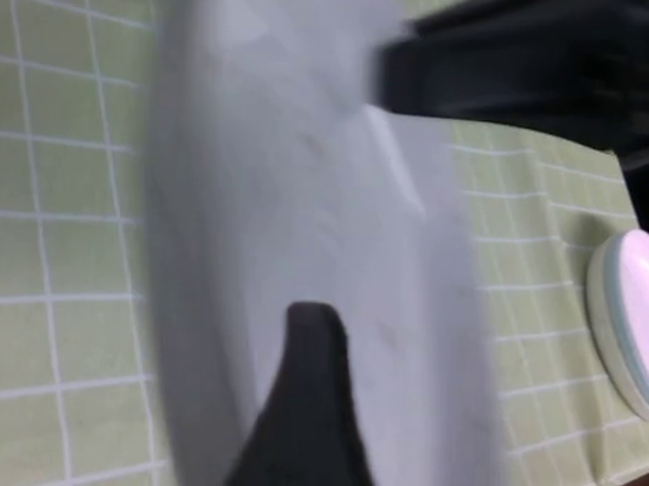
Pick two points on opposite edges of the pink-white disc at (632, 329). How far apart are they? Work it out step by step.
Actual span ≈ 18.0 cm
Opposite edges: (632, 230), (632, 410)
Apparent span = 410 - 230 = 180 px
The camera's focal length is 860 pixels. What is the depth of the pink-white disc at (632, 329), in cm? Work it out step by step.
Distance from the camera = focal length * actual span / apparent span = 860 * 18.0 / 180 = 86.0 cm
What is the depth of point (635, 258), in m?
0.879
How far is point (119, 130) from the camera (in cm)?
49.1
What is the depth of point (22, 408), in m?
0.383
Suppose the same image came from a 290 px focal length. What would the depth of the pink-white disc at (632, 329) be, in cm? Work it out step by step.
Distance from the camera = focal length * actual span / apparent span = 290 * 18.0 / 180 = 29.0 cm
